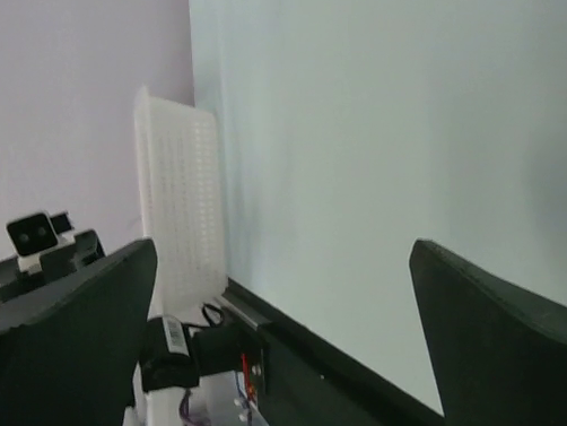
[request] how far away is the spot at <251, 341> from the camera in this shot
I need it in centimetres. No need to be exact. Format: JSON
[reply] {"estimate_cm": 51}
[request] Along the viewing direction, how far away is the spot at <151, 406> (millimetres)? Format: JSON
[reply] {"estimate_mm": 500}
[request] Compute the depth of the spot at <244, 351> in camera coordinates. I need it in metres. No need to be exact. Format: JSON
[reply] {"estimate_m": 0.54}
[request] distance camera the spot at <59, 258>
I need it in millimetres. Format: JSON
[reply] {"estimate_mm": 461}
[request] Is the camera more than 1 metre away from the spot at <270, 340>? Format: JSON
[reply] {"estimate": false}
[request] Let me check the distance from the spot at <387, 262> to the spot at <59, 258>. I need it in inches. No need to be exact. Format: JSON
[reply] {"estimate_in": 14}
